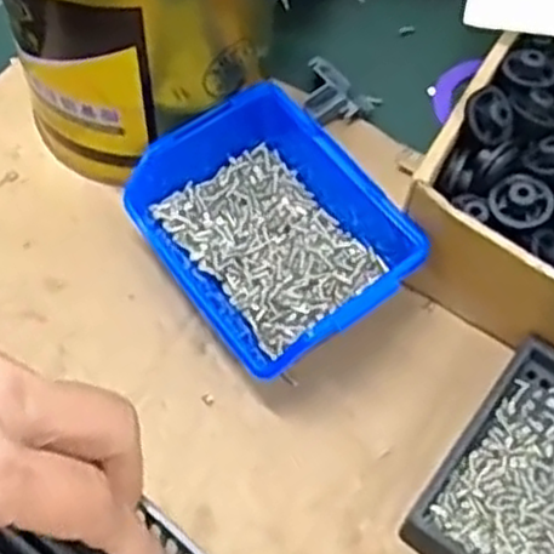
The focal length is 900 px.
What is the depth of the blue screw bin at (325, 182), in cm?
37.9
